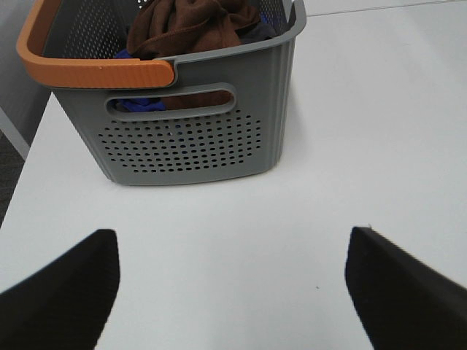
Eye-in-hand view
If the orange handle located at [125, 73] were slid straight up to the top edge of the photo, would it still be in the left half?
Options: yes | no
yes
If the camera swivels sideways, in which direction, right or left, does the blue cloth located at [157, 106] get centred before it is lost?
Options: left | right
left
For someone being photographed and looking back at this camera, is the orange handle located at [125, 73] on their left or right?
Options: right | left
right
